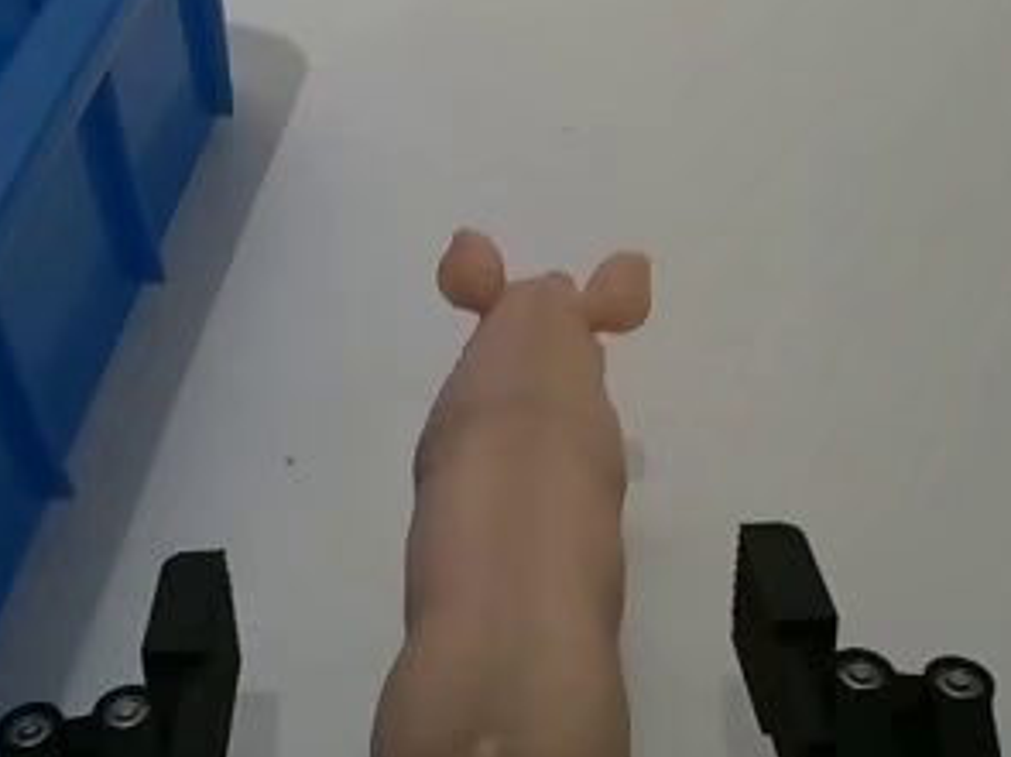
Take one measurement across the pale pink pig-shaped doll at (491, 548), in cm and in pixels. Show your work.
True span ≈ 2.7 cm
Edge pixels: (407, 545), (626, 554)
Apparent span = √((626 - 407)² + (554 - 545)²) = 219 px
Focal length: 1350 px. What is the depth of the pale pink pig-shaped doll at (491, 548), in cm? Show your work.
Depth = focal length · true span / apparent span = 1350 · 2.7 / 219 = 16.6 cm
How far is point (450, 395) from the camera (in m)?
0.187
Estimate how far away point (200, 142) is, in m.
0.276
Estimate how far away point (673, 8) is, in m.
0.312
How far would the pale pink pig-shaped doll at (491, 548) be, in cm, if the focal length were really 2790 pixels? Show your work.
Depth = focal length · true span / apparent span = 2790 · 2.7 / 219 = 34.4 cm
